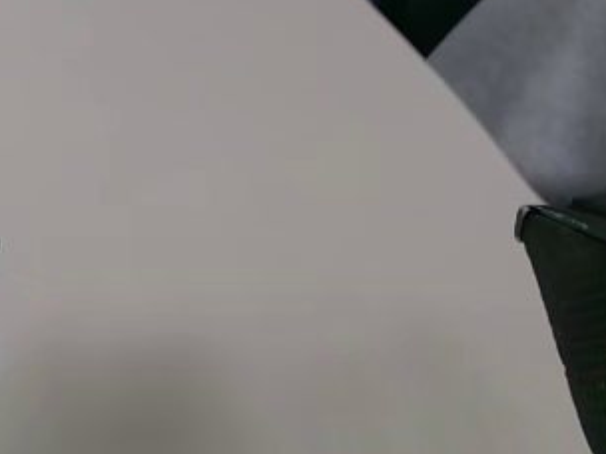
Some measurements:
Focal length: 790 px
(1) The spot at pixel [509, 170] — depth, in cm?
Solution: 34 cm
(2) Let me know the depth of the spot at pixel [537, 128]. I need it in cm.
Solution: 45 cm
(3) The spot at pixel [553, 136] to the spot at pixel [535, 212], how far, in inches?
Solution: 14 in
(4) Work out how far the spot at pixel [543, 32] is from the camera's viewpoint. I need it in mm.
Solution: 441 mm
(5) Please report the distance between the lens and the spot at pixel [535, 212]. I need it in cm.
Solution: 11 cm
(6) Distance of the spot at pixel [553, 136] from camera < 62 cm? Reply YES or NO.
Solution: YES
